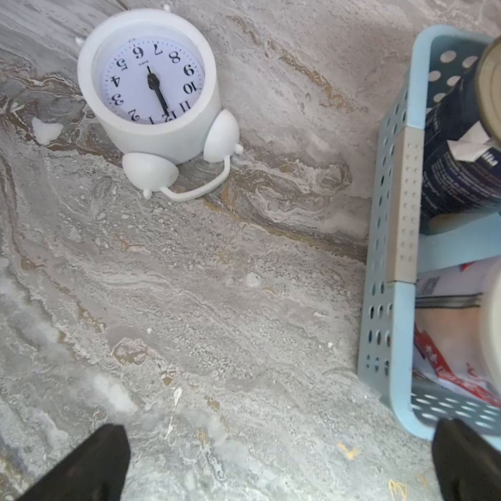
[request] width of the white alarm clock? No need to be exact.
[reply] Around 8 centimeters, I'd say.
